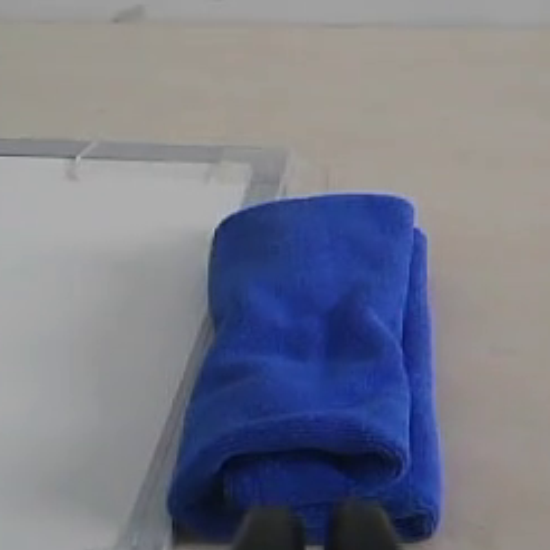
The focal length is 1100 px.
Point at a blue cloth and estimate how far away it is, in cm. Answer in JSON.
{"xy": [311, 401], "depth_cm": 34.6}
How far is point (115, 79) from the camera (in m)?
0.635
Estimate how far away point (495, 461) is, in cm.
37.1
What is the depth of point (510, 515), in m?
0.352
